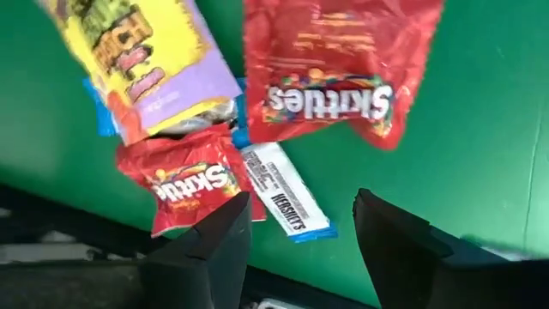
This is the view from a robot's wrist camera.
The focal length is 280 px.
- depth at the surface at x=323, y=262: 201 mm
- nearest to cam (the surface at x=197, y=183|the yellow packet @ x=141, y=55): The yellow packet @ x=141, y=55
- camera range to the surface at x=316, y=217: 174 mm
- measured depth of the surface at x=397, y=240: 73 mm
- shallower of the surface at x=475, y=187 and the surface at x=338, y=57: The surface at x=338, y=57
